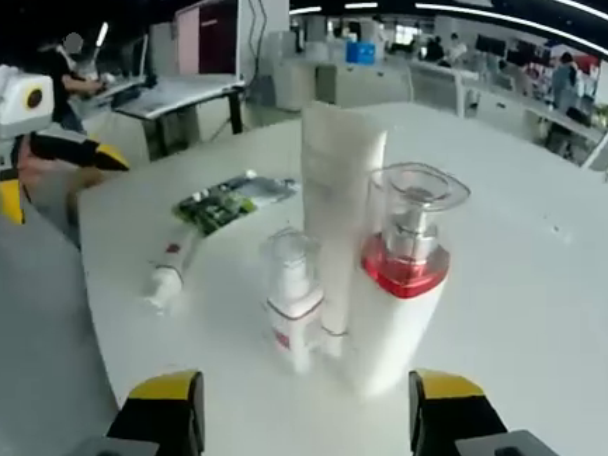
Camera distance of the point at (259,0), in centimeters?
331 centimeters
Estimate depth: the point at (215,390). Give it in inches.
8 inches
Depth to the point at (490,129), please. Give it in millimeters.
846 millimeters
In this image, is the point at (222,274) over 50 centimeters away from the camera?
No
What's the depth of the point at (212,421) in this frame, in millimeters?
180 millimeters
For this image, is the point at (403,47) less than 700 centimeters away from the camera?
Yes
